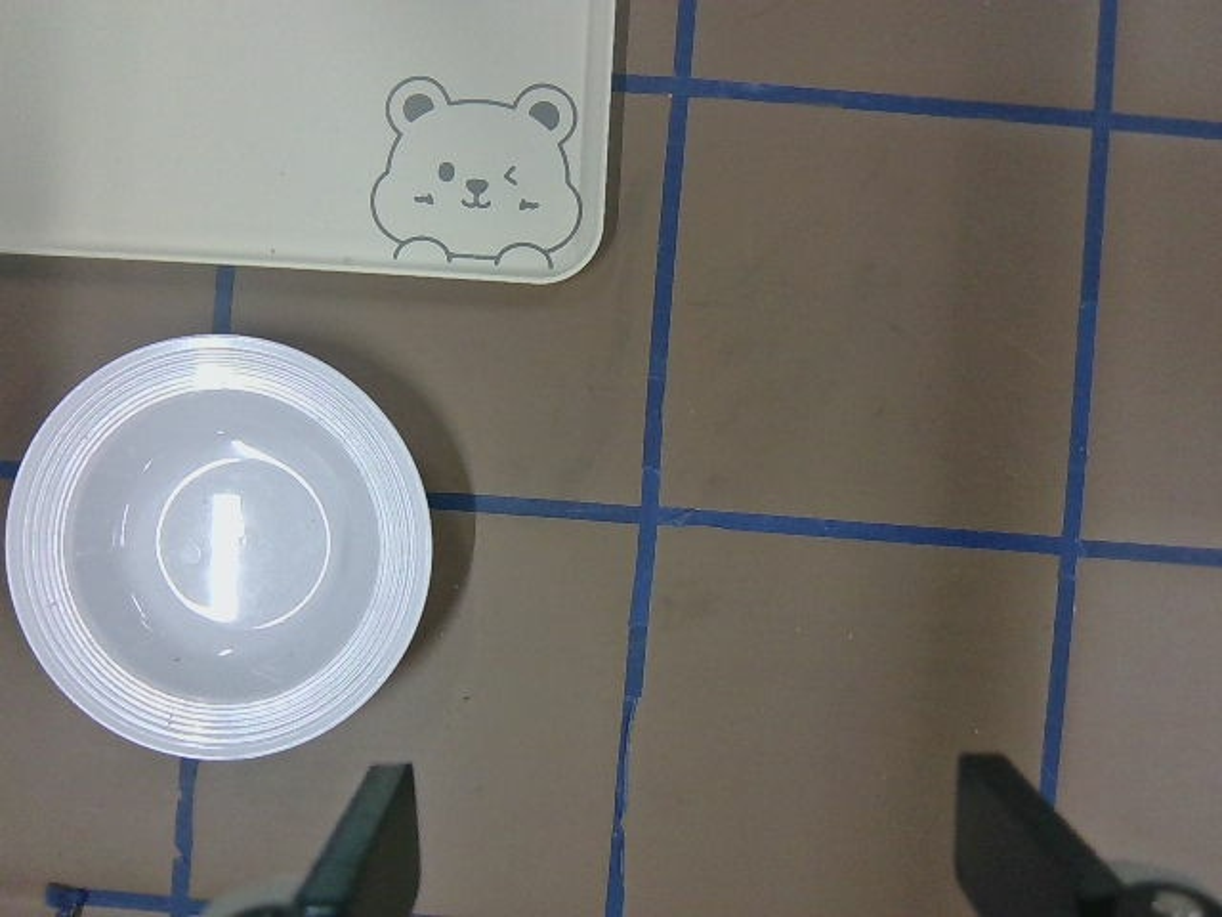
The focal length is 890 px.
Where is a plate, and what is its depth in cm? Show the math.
Pixel: (37, 556)
Endpoints: (218, 337), (218, 759)
Size in pixels = 759 - 337 = 422 px
Real size ≈ 22.1 cm
Depth = focal length · real size / size in pixels = 890 · 22.1 / 422 = 46.6 cm
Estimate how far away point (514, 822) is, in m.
0.500
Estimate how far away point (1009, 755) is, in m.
0.501
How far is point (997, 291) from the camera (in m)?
0.495
